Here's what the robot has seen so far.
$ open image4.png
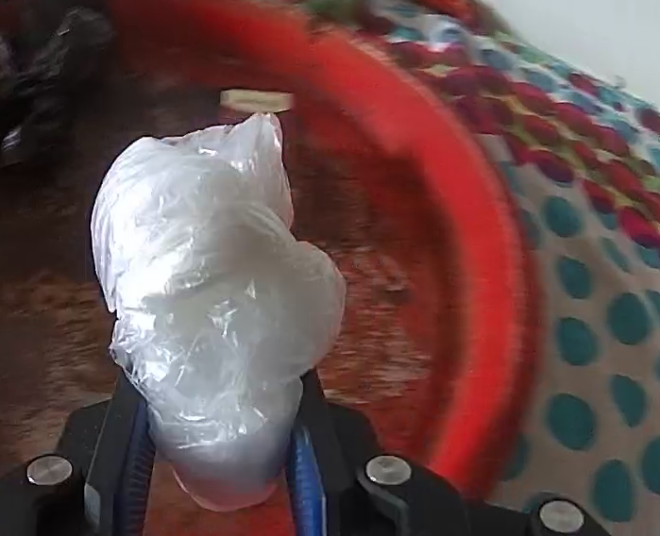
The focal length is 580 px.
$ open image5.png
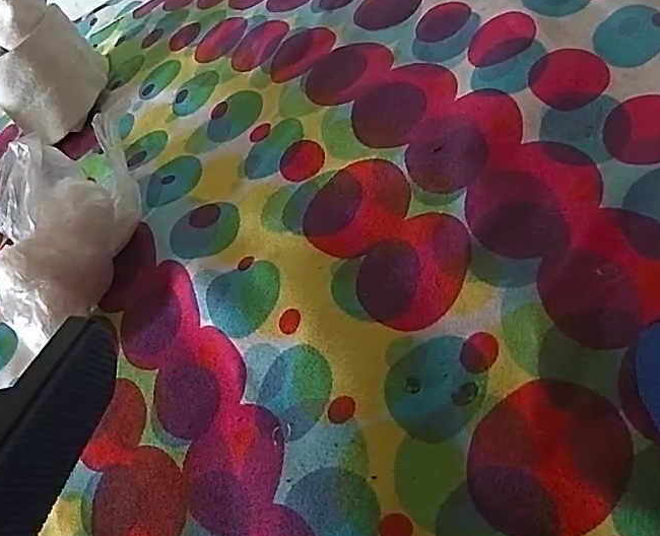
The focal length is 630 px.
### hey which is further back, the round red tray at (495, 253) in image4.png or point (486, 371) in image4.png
The round red tray at (495, 253) in image4.png.

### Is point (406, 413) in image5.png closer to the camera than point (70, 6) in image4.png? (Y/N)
Y.

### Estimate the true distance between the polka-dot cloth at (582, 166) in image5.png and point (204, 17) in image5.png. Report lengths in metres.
Approx. 0.215 m.

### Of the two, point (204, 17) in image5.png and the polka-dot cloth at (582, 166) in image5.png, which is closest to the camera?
The polka-dot cloth at (582, 166) in image5.png.

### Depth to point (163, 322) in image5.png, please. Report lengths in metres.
Approx. 0.191 m.

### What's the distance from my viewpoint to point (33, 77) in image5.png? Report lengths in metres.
Approx. 0.257 m.

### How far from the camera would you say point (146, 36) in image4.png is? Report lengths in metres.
Approx. 0.302 m.

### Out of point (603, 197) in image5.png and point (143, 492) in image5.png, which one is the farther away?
Point (143, 492) in image5.png.

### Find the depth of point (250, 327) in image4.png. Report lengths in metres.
Approx. 0.098 m.

